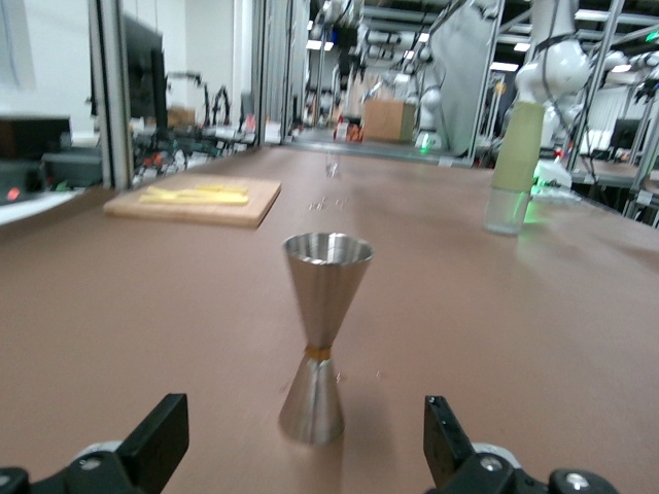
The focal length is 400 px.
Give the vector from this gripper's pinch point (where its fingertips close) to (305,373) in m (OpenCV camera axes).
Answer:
(-0.006, 0.008, 0.065)

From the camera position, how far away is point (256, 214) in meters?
0.636

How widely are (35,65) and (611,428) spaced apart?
141.97 inches

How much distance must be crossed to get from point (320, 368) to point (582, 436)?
7.12 inches

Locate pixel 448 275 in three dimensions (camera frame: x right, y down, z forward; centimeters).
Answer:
(14.9, 3.1, 51.5)

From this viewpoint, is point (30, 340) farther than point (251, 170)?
No

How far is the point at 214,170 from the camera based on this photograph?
1.113 meters

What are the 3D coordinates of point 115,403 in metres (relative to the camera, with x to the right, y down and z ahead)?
(-0.135, 0.095, 0.246)

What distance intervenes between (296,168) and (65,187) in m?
0.683

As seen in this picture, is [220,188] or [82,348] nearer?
[82,348]

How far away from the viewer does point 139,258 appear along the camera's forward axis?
465 mm

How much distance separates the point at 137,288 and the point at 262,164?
0.990 meters

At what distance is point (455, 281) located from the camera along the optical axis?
494mm

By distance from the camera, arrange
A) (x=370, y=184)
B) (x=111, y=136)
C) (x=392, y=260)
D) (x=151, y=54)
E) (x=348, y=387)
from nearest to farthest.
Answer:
(x=348, y=387) → (x=392, y=260) → (x=111, y=136) → (x=370, y=184) → (x=151, y=54)

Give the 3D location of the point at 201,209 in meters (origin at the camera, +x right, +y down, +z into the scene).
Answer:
(-0.211, -0.067, 0.636)

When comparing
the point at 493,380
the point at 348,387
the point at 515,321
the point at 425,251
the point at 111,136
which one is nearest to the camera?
the point at 348,387

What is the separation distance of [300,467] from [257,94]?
182.8 centimetres

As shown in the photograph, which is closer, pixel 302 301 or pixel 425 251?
pixel 302 301

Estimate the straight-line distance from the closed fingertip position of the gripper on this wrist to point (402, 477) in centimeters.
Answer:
9.2

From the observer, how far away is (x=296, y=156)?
63.83 inches

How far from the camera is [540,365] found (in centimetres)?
33.2

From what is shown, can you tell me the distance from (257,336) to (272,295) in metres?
0.077

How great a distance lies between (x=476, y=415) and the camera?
0.268m

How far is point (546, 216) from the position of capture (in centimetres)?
94.4

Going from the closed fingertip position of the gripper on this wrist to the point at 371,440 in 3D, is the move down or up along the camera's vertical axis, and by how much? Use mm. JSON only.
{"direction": "down", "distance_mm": 51}

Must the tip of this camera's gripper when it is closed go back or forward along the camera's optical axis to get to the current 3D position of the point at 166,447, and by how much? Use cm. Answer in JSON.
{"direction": "back", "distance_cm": 3.3}

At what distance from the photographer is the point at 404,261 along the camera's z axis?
54.6 centimetres
